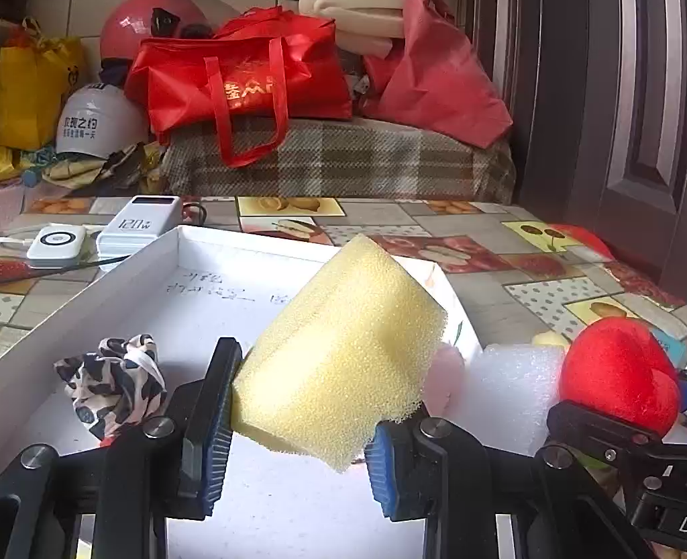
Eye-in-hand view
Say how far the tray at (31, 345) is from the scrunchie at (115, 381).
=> approx. 59mm
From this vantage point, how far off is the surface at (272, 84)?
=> approx. 627mm
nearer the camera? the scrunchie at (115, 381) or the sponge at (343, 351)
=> the sponge
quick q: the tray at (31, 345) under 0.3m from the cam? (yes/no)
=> yes
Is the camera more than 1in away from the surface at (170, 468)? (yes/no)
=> yes
